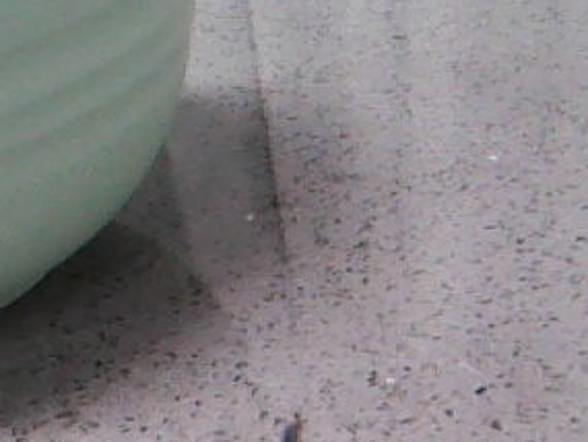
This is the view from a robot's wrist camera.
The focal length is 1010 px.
| camera-to-point at (x=463, y=401) distance | 8.6 inches |
| nearer item, the point at (x=370, y=52) vs the point at (x=430, y=298) | The point at (x=430, y=298) |
| the point at (x=527, y=13) distance to camera | 16.4 inches |
| the point at (x=44, y=62) z-depth | 7.8 inches |
| the point at (x=586, y=158) distance from viewpoint | 12.1 inches |
| lens-to-point at (x=69, y=434) distance | 8.8 inches |
| direct distance the point at (x=527, y=13)–the point at (x=69, y=434) | 10.8 inches |
